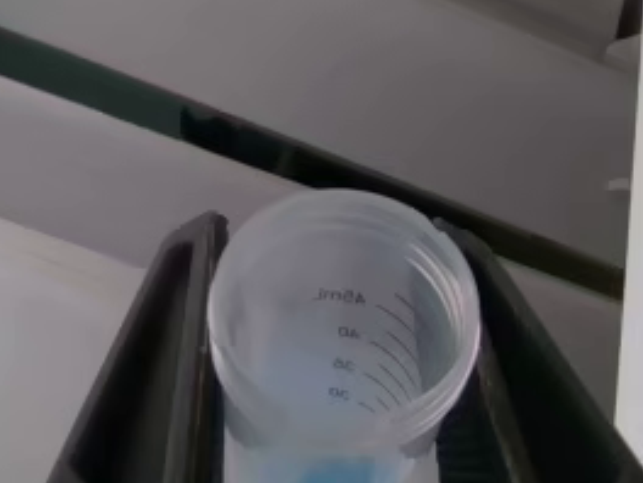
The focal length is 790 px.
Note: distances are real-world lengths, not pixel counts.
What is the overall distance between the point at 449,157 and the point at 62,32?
81.5 cm

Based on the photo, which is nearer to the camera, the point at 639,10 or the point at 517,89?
the point at 517,89

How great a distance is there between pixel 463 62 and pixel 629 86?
37.0cm

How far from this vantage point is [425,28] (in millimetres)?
1688

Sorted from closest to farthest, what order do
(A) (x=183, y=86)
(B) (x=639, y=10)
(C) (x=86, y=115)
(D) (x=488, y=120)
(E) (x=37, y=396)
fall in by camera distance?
(E) (x=37, y=396) < (C) (x=86, y=115) < (A) (x=183, y=86) < (D) (x=488, y=120) < (B) (x=639, y=10)

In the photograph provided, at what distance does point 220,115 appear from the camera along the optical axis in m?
1.59

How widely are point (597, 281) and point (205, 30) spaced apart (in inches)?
39.29

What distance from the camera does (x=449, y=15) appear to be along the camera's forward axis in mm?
1701

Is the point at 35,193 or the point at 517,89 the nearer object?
the point at 35,193

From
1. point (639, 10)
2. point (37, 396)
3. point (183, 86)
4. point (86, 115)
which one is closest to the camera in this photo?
point (37, 396)

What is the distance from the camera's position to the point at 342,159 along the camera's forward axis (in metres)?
1.60

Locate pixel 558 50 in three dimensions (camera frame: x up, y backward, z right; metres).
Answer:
(0.405, -1.749, 0.499)

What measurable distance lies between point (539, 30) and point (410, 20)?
35.1 centimetres

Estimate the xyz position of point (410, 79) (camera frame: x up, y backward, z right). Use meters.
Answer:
(0.333, -1.668, 0.178)

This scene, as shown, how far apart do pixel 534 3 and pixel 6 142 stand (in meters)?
1.51

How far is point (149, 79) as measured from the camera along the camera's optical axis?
1.53m

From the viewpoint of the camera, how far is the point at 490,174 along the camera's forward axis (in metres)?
1.67

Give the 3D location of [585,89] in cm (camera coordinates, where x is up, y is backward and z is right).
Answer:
(32.2, -175.1, 55.6)

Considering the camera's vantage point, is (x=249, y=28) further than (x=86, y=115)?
Yes

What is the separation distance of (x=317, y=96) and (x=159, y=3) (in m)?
0.37

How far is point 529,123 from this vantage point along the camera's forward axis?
5.615 feet

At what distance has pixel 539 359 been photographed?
0.313 ft

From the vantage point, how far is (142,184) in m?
1.10
